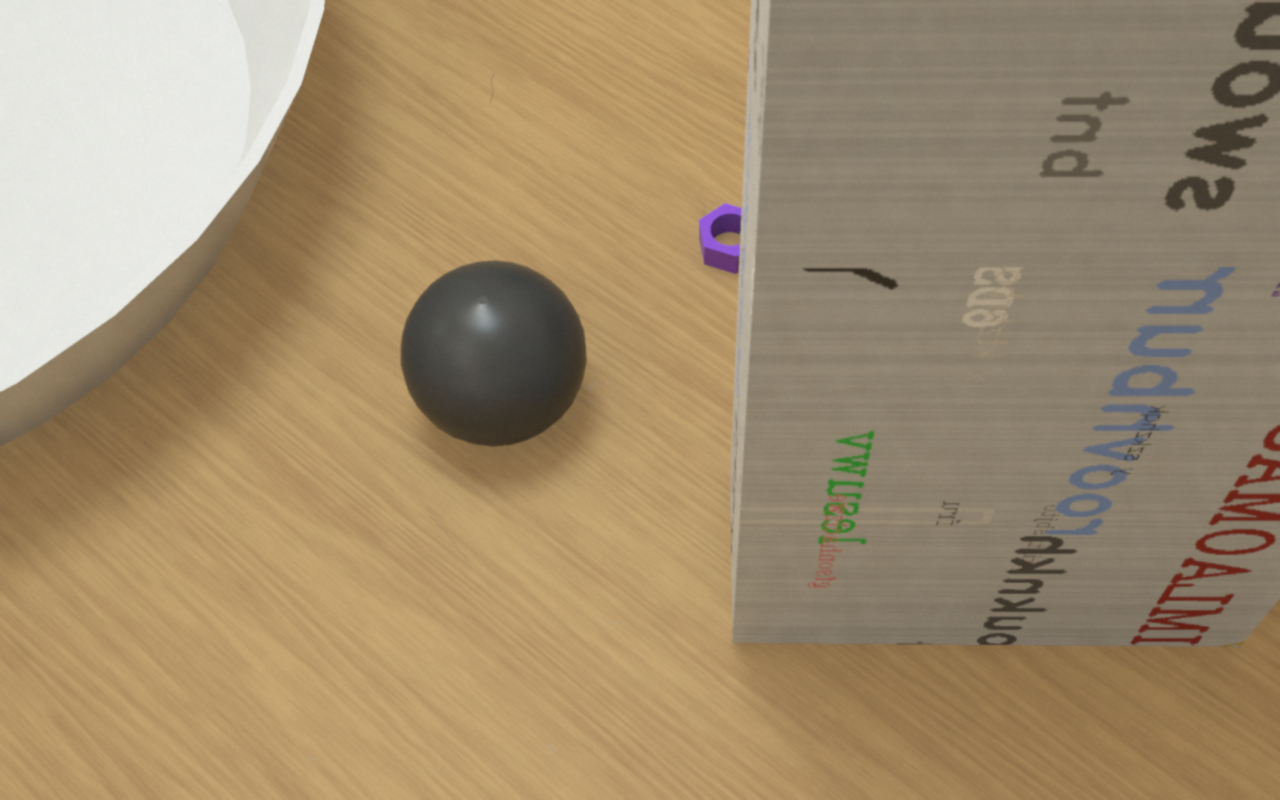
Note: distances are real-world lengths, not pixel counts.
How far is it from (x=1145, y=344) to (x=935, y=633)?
0.099 meters

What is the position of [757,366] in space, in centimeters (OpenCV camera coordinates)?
(1.6, -0.4, 20.1)

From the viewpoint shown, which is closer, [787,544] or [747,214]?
[747,214]

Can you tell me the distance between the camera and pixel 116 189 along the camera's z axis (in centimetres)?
34.2

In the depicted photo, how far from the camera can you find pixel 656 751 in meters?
0.275

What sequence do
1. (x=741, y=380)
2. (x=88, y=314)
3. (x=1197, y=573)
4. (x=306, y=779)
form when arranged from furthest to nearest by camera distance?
(x=88, y=314), (x=306, y=779), (x=1197, y=573), (x=741, y=380)

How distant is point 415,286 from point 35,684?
11.2cm

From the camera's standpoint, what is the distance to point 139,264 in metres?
0.331

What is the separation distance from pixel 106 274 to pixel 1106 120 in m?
0.239

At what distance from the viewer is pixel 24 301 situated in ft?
1.072

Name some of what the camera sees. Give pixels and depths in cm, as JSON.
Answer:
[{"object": "nut", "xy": [716, 227], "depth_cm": 33.2}]

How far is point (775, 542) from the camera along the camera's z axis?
247 mm

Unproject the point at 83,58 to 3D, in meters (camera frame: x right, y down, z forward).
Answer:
(-0.135, -0.083, 0.364)

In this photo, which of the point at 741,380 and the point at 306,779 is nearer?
the point at 741,380

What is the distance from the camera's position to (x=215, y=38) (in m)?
0.366

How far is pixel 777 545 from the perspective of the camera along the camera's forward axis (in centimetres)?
24.8

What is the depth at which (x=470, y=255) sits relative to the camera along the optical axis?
33.5cm

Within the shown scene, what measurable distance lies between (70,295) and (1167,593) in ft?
0.764
